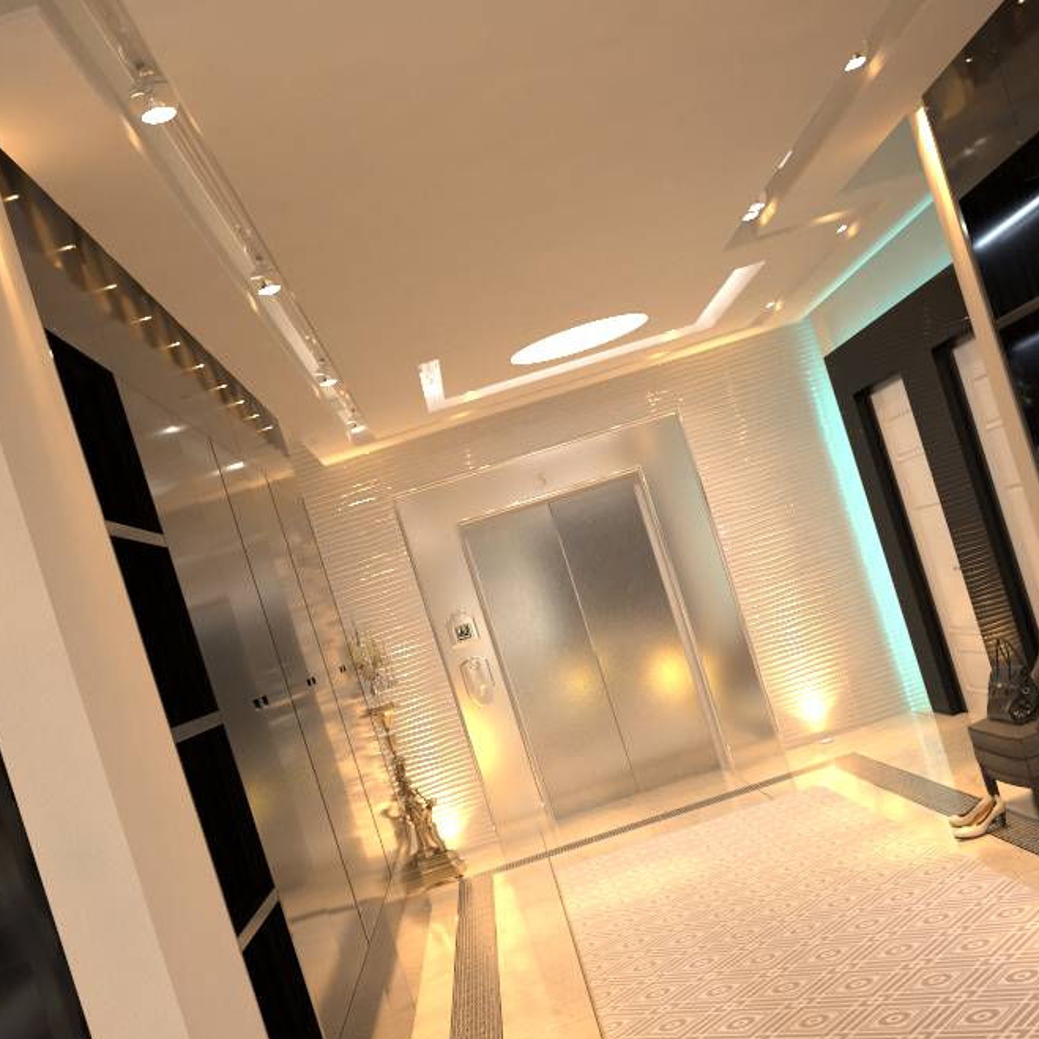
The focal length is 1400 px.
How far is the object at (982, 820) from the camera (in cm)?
559.5
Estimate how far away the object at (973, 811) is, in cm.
578.6
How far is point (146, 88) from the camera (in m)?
2.95
